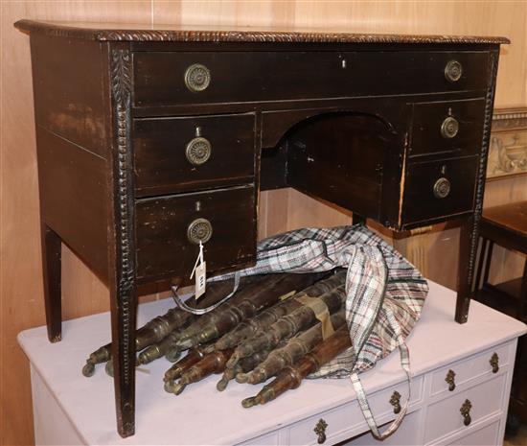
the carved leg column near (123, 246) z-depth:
2.21 m.
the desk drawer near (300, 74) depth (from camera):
2.37 m.
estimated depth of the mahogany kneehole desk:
2.31 m.
